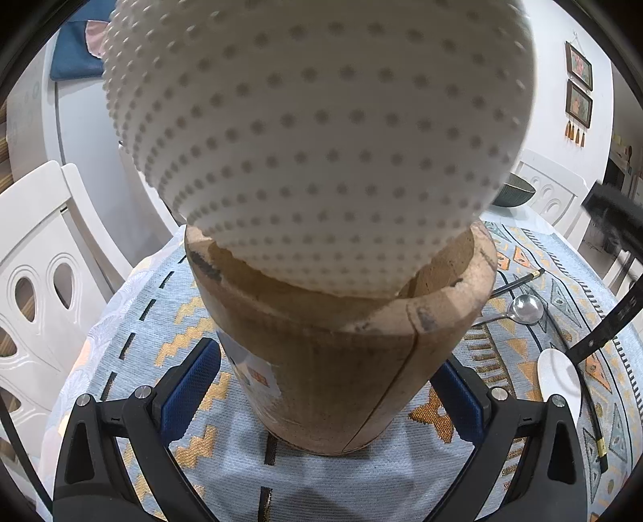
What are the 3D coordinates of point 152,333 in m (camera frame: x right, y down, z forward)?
(-0.137, 0.053, 0.165)

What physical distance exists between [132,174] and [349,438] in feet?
1.387

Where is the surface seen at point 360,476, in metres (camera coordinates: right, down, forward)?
(0.023, 0.114, 0.099)

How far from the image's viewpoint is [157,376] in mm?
138

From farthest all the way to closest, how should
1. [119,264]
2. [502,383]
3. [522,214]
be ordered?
1. [522,214]
2. [119,264]
3. [502,383]

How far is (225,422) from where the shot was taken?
12.3cm

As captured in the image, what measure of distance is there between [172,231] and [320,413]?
1.290 ft

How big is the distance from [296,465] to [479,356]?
0.155m

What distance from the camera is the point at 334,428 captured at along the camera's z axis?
0.072m

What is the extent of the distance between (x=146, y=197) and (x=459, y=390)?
43.1 cm

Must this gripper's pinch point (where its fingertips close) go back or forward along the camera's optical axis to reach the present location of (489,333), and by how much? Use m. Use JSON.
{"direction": "forward", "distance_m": 0.046}

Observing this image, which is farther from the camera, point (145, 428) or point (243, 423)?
point (243, 423)

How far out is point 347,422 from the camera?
6.7 cm

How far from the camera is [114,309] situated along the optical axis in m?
0.183

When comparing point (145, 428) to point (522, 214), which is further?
point (522, 214)

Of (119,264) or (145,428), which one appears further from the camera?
(119,264)

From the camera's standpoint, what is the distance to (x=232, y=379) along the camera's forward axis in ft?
0.485

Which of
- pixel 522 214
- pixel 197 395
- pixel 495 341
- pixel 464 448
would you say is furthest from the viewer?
pixel 522 214

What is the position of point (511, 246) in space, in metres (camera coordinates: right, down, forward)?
(0.317, -0.037, 0.316)

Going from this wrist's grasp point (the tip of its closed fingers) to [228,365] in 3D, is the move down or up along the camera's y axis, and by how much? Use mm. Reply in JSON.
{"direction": "down", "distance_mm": 33}

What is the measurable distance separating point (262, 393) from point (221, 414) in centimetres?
9.0

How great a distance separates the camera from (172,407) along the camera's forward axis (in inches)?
2.44

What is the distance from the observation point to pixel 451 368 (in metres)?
0.080

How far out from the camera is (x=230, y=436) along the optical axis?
0.379 feet

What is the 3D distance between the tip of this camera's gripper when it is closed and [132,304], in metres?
0.186

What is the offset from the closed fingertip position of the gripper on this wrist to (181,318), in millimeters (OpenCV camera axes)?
(-115, 6, 50)
